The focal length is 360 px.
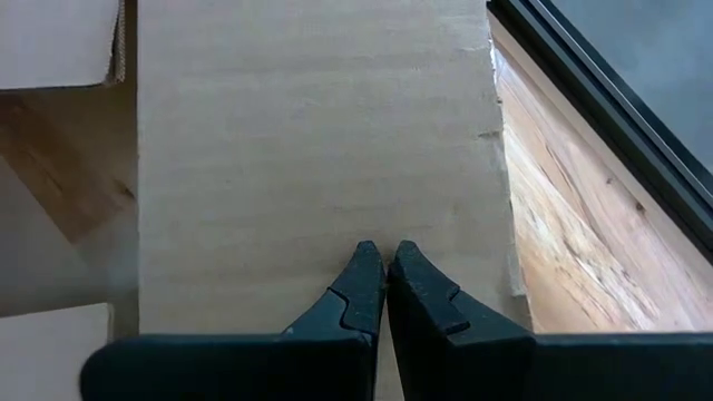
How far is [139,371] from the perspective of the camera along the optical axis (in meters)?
0.04

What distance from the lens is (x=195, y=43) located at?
4.66 inches

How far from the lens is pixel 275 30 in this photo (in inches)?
4.78

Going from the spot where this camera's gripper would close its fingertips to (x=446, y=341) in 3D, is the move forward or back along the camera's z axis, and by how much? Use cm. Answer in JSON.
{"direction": "back", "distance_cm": 5.3}

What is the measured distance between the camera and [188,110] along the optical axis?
0.376ft

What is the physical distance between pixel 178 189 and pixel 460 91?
97 mm

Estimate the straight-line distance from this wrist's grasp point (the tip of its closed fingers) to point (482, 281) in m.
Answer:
0.03

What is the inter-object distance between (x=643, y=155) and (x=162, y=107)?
317mm

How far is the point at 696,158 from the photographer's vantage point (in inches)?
10.63

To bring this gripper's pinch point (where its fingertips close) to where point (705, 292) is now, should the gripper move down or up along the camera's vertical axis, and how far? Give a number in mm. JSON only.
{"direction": "down", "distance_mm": 50}

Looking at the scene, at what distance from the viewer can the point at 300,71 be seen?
0.393 feet

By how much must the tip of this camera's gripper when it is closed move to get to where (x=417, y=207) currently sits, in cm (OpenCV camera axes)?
(1.0, -1.6, 0.6)

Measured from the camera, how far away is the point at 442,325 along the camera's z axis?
0.06 m

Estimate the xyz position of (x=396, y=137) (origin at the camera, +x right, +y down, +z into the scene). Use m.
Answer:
(0.015, -0.021, 0.119)

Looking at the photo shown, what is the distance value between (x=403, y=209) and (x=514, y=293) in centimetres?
4.4

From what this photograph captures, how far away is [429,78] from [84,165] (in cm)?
22.1

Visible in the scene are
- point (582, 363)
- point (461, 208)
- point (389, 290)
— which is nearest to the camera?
point (582, 363)

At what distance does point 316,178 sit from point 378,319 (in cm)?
5.9

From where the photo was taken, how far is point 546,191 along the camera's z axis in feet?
0.86

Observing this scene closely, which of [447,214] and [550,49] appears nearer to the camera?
[447,214]

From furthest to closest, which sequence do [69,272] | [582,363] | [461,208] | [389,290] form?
1. [69,272]
2. [461,208]
3. [389,290]
4. [582,363]

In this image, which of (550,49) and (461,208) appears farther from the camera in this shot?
(550,49)

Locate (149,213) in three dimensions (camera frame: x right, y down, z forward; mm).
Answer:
(-61, 4, 109)

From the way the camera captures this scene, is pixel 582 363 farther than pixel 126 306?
No

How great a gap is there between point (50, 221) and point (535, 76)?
0.35 m

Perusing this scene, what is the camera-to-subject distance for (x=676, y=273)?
26.6 cm

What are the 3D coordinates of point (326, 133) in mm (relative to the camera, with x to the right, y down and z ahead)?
(-8, -22, 117)
